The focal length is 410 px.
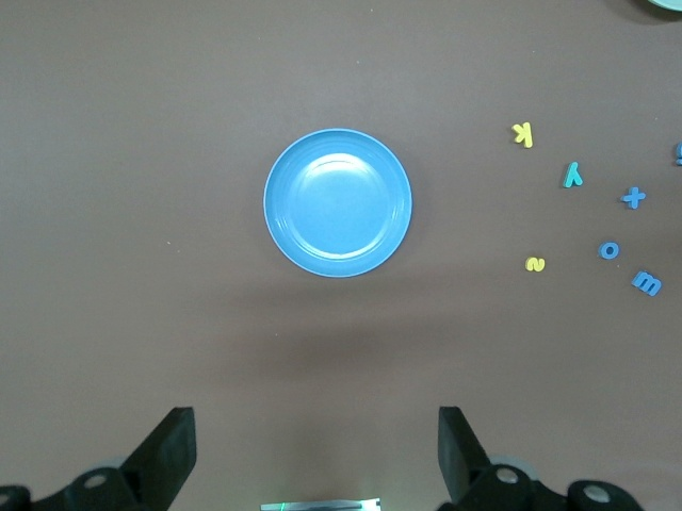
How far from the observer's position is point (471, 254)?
0.587 meters

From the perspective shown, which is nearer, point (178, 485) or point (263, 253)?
point (178, 485)

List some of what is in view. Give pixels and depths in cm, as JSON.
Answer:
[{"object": "blue plate", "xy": [337, 202], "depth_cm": 56.7}]

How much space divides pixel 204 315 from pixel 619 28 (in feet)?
2.248

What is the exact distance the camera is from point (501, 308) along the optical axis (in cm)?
60.2

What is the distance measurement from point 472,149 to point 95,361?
2.064 ft

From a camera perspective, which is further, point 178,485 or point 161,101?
point 161,101

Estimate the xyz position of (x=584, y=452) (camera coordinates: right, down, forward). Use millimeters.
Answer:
(379, 305, 645)

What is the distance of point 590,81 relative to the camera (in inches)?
21.48

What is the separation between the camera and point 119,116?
1.807ft

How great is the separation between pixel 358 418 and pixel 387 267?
9.46 inches

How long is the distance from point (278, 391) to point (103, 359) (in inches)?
10.47

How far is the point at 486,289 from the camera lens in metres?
0.596

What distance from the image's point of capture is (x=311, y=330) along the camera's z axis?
60.7cm

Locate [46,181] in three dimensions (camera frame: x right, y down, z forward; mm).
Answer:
(-413, -109, 566)

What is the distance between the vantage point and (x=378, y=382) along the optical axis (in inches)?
24.49

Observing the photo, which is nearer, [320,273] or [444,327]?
[320,273]

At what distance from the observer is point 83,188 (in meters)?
0.568
